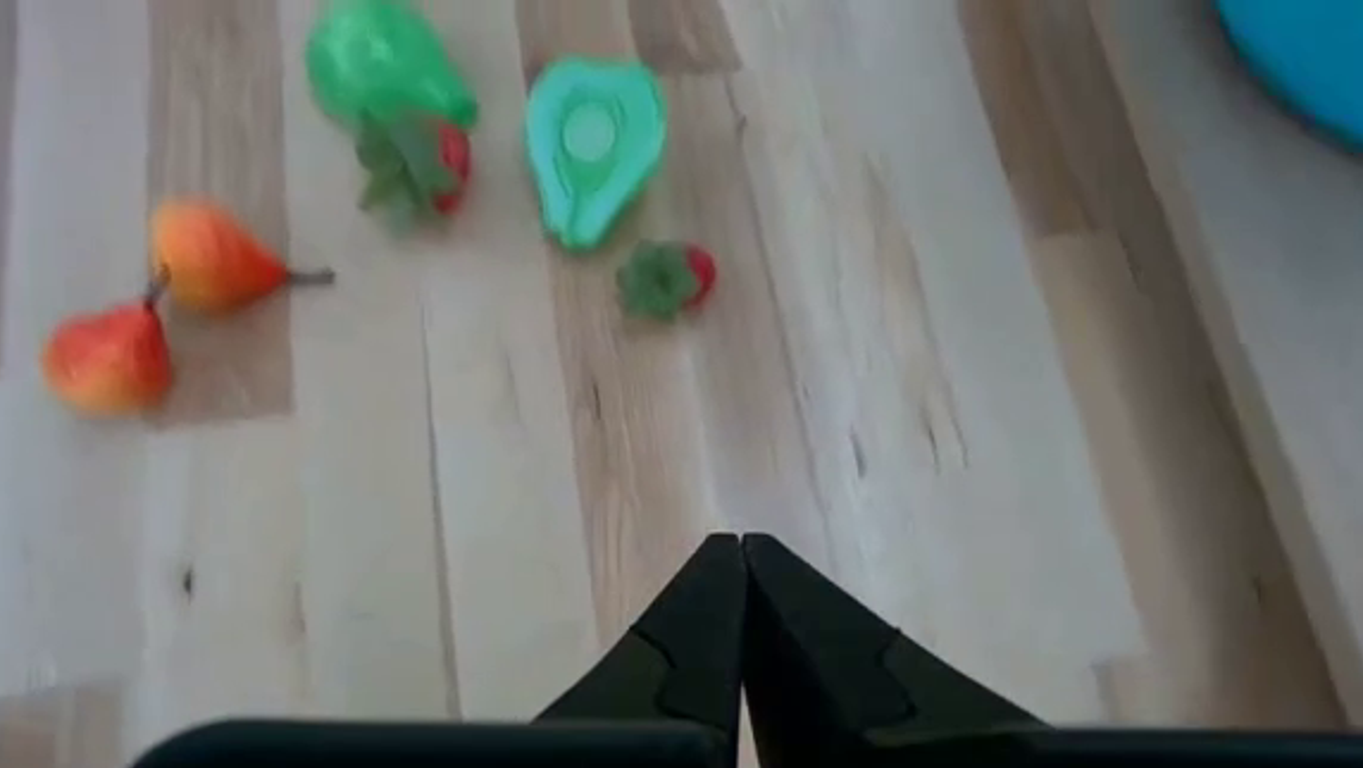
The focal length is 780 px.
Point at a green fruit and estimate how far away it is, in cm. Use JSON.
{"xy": [384, 75], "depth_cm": 25.9}
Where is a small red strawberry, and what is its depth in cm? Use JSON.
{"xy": [663, 277], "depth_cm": 25.7}
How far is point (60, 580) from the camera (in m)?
0.233
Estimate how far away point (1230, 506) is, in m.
0.268
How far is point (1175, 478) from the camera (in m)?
0.269
